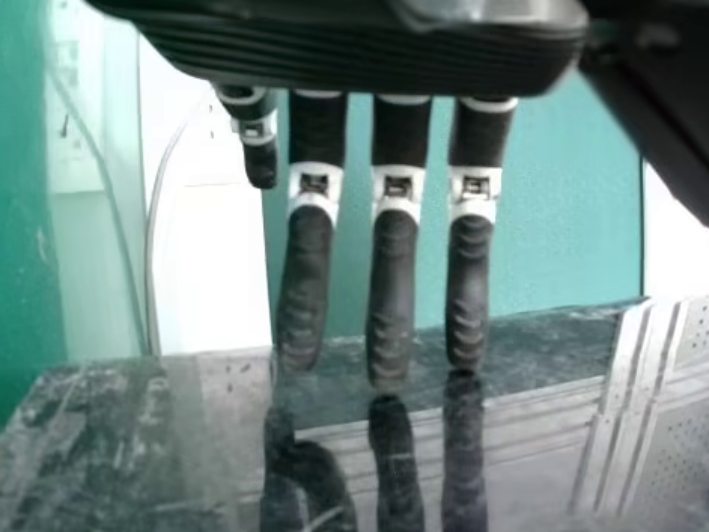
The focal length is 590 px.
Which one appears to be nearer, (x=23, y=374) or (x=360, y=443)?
(x=360, y=443)

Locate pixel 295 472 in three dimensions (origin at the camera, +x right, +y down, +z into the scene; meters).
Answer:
(-0.012, 0.044, 0.121)

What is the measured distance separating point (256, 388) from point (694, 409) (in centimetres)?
11.7

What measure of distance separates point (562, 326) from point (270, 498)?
124 mm

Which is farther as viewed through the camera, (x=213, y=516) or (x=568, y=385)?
(x=568, y=385)

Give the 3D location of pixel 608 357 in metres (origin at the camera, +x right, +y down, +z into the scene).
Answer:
(0.077, 0.029, 0.168)

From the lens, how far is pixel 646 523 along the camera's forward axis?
0.319 feet

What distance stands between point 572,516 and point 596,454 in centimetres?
2.4

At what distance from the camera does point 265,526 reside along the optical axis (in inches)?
4.08

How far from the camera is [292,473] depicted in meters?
0.121

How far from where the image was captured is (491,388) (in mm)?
153

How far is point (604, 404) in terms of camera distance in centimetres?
14.3

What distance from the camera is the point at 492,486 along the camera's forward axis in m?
0.114

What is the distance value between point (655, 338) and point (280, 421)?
0.407ft

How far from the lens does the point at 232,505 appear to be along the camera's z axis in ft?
0.359

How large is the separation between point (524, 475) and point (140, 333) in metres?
0.397

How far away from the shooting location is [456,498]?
0.363 ft

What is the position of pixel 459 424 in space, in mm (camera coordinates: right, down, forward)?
(25, 38, 137)

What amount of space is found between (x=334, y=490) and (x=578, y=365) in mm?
87

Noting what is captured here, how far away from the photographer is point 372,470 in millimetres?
121
